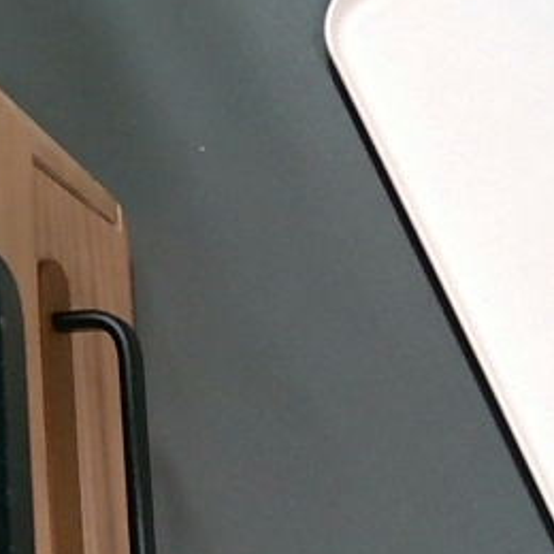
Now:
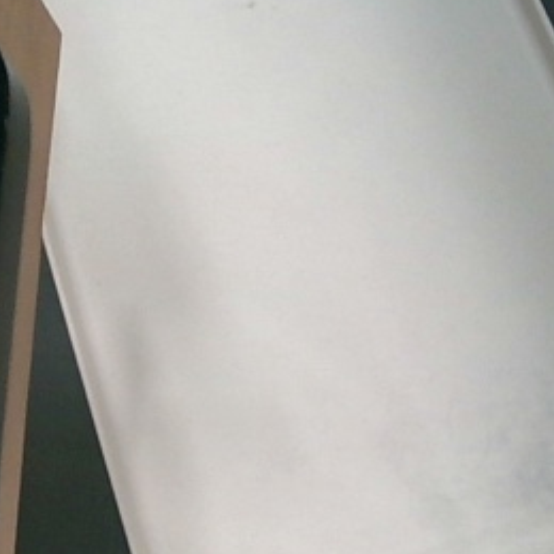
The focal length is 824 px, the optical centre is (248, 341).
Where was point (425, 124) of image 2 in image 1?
out of view
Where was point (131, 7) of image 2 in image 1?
[471, 17]
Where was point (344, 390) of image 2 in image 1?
out of view
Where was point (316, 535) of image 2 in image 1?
out of view
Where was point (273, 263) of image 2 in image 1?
out of view
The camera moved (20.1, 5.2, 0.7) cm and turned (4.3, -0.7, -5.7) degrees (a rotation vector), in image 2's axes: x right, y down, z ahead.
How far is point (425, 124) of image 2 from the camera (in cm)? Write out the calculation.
Same point in image 1: out of view, so can't triangulate
Depth by eye ≈ 40.4 cm
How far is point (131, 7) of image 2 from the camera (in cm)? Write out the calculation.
Same point in image 1: (471, 17)
Lens distortion: small
Without the rotation = (471, 17) rotated by (-4.3, 0.7, 5.7) degrees = (504, 109)
Shift in x = 504 - 131 = 373 px
Pixels from centre = 504 - 248 = 256 px
Depth = (focal length · move right - pixels from centre · move ahead) / shift = (824 · 20.1 - 256 · 0.7) / 373 = (16562.4 - 179.2) / 373 = 16383.2 / 373 = 43.9 cm
